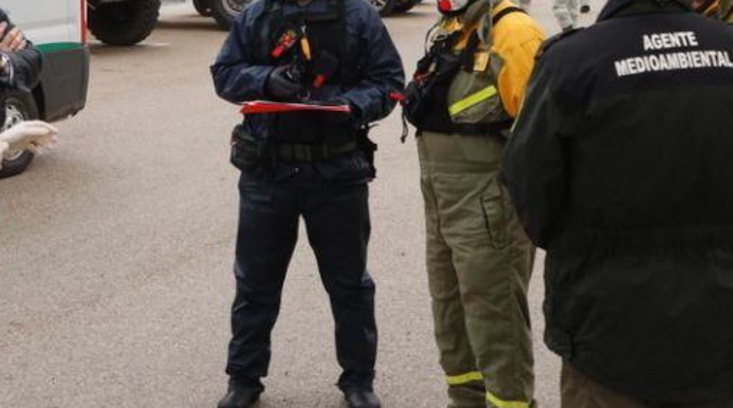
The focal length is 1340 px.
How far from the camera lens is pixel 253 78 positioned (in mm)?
4724

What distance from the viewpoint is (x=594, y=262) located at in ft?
9.04

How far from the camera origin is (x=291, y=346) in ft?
19.1

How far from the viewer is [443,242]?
14.5 ft

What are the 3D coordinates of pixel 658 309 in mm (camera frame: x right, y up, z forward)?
(592, -215, 2679)

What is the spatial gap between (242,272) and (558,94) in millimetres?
2452

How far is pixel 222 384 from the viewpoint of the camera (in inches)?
213

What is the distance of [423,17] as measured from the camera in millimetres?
21044

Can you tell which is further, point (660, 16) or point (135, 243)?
point (135, 243)

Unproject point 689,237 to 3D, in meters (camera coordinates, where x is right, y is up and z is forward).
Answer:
(0.66, -0.07, 2.68)

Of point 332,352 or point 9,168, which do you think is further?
point 9,168

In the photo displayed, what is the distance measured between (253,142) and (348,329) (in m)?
0.78

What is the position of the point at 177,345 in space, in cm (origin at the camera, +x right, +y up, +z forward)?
(-81, -61, 590)

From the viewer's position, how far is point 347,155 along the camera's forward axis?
479 centimetres

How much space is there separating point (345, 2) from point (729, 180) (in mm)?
2394

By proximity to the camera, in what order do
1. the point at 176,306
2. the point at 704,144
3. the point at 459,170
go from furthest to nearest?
the point at 176,306 → the point at 459,170 → the point at 704,144

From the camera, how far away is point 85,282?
6983mm

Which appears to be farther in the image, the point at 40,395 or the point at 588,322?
the point at 40,395

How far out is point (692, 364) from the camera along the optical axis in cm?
270

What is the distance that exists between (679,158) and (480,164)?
1610 millimetres

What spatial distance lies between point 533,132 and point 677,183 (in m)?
0.31

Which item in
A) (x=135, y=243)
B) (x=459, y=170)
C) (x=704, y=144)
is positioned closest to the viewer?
(x=704, y=144)

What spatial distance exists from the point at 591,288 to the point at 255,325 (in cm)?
239
